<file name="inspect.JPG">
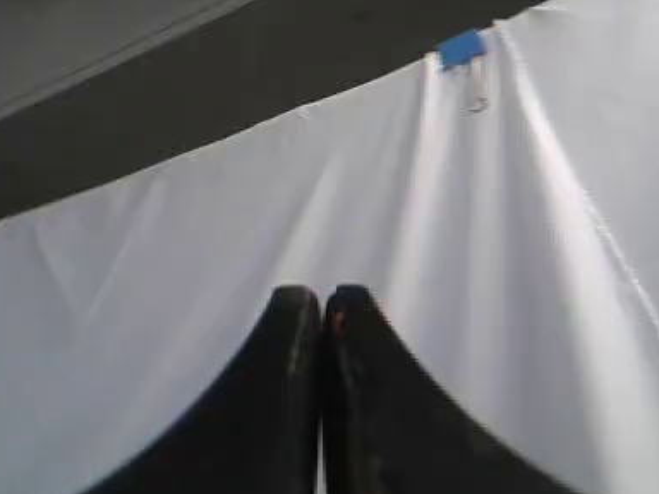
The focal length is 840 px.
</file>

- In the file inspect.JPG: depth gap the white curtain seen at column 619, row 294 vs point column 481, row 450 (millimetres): 557
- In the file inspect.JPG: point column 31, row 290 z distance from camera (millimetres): 940
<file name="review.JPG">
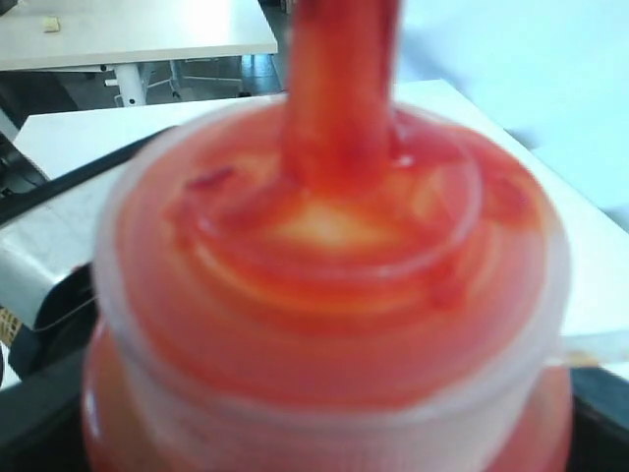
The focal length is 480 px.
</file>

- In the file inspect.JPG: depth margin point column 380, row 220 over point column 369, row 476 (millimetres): 643
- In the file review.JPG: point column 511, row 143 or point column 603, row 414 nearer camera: point column 603, row 414
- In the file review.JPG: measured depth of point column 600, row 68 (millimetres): 526
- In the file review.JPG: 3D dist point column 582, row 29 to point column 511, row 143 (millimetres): 174
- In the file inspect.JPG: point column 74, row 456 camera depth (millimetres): 843
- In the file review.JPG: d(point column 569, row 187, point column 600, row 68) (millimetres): 139
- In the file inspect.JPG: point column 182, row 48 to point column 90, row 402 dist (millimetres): 1354
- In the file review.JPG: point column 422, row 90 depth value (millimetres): 842
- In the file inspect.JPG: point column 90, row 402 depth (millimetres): 851
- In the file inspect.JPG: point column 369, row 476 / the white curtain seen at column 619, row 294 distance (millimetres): 598
